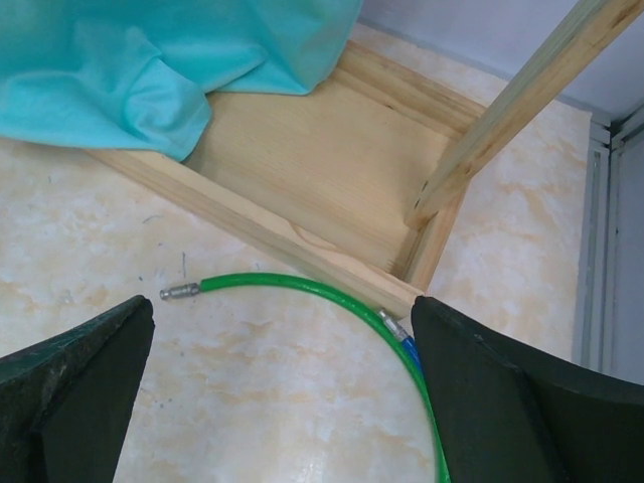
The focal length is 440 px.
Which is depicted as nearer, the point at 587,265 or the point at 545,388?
the point at 545,388

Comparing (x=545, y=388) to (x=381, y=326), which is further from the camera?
(x=381, y=326)

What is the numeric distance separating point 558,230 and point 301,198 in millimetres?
283

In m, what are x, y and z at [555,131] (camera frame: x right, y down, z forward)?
(0.281, -0.133, 0.538)

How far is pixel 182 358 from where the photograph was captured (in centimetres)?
35.5

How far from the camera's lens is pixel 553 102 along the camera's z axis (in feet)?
1.825

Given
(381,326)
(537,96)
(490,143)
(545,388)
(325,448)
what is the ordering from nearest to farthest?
1. (545,388)
2. (537,96)
3. (490,143)
4. (325,448)
5. (381,326)

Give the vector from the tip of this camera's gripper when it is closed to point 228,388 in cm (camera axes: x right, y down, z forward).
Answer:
(-6.4, 10.0, 20.5)

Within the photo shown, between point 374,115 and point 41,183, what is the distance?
1.129 feet

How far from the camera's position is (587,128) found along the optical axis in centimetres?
55.0

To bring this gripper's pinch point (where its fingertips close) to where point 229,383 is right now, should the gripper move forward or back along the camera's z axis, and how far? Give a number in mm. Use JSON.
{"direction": "forward", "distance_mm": 207}

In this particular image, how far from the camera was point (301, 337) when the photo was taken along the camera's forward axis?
1.253ft

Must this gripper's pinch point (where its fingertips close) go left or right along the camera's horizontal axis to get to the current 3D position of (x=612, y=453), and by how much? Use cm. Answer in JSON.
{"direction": "right", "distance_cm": 5.2}

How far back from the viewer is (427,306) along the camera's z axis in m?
0.136

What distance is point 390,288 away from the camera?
361mm

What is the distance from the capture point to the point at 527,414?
81 millimetres

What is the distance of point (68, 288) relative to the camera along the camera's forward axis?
1.173ft

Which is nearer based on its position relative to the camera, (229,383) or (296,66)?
(229,383)

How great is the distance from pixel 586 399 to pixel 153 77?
0.415 meters

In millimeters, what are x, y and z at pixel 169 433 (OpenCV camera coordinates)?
(-120, 150, 332)

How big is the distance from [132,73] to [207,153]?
0.347 feet

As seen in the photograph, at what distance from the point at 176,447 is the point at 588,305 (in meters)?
0.417

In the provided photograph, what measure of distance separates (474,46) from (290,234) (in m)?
0.371

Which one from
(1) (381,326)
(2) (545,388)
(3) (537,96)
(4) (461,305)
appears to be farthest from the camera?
(4) (461,305)

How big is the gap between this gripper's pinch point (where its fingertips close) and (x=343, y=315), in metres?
0.256

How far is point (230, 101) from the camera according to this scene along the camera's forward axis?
0.457m

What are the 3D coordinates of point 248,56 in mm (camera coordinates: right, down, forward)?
(-79, -195, 456)
